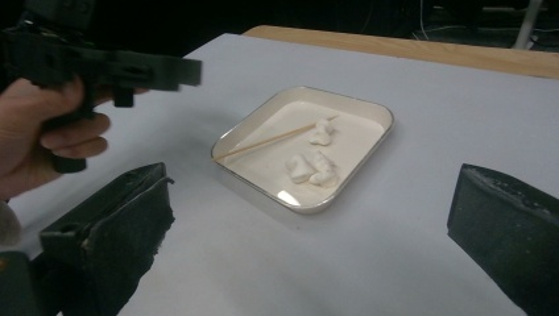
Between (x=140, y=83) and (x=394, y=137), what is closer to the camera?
(x=140, y=83)

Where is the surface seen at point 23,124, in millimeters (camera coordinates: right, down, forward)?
(-184, -24, 204)

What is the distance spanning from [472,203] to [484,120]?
0.812 feet

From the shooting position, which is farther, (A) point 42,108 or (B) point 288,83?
(B) point 288,83

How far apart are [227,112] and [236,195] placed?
15.4 cm

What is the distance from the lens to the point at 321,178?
251 millimetres

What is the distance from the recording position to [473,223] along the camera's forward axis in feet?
0.25

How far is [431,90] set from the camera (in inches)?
12.74

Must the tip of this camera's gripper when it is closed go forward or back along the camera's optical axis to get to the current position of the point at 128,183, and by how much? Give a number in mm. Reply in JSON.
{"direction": "back", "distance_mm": 38}

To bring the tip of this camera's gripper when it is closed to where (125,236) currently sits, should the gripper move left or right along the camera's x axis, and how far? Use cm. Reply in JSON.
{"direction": "left", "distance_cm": 4.5}

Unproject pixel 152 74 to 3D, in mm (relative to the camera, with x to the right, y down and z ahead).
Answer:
(-98, -64, 220)

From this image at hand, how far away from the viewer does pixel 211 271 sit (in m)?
0.22

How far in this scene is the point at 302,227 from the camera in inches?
9.18

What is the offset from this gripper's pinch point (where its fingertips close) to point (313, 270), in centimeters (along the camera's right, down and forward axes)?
(1.6, 7.5, 9.3)

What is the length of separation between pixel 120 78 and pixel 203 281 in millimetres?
168

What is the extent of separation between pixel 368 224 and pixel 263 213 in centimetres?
8.9

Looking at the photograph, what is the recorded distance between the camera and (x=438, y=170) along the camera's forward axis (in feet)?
0.80

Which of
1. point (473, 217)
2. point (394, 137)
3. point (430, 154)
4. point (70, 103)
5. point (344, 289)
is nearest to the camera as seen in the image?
point (473, 217)

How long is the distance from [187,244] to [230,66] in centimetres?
34.5

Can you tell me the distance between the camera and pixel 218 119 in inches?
15.07

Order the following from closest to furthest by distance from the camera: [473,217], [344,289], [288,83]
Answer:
[473,217] → [344,289] → [288,83]

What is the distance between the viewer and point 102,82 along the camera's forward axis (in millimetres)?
218

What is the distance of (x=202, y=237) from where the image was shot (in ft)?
0.82

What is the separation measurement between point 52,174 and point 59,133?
4.4cm

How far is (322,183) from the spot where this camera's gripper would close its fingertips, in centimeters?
14.3

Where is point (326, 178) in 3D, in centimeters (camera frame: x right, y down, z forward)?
(4.1, 1.8, 25.0)

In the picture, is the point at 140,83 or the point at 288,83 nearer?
the point at 140,83
